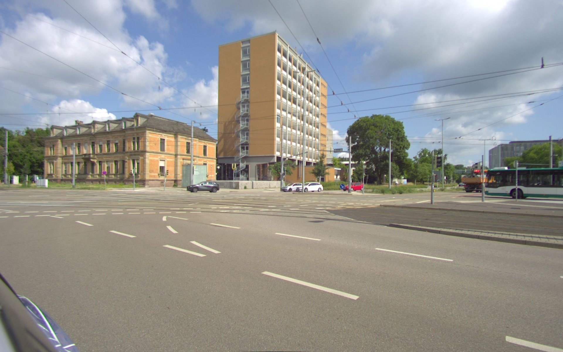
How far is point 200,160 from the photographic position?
2625 inches

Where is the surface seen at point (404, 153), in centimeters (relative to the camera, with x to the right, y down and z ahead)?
(3403, -557, 7841)

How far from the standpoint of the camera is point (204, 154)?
68.1 m

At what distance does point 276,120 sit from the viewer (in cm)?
7410

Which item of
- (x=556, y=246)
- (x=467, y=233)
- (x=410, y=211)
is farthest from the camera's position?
(x=410, y=211)

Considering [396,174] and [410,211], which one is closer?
[410,211]

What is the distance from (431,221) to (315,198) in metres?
15.9

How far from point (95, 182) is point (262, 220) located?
63206 mm

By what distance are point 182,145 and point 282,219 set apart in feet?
176

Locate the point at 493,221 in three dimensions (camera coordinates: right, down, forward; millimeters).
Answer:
(8821, 1842, 11924)

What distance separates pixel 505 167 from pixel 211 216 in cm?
3109

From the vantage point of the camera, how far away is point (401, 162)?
78.6m

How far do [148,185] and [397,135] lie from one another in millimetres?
59619

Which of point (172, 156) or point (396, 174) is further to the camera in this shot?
point (396, 174)

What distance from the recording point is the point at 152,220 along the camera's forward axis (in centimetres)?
1085

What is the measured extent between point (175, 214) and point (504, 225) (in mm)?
13180

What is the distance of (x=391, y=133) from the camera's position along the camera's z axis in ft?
247

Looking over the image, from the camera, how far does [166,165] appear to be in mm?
58147

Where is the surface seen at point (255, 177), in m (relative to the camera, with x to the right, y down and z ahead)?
(-5.58, 0.64, 75.91)

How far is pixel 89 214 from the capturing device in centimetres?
1285

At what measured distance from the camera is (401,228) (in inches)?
380

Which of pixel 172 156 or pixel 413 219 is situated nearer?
pixel 413 219

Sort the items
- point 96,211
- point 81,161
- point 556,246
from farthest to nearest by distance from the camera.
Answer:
point 81,161
point 96,211
point 556,246
